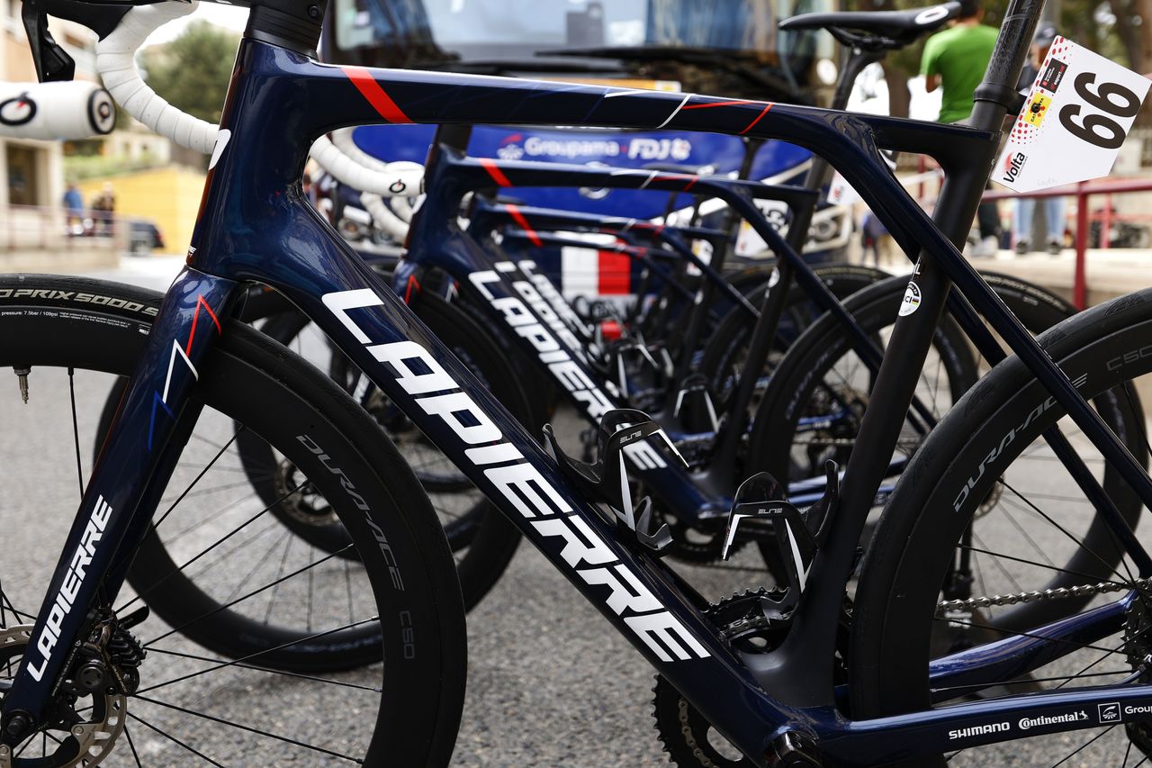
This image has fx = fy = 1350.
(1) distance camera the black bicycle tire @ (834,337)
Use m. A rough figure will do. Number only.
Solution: 2.2
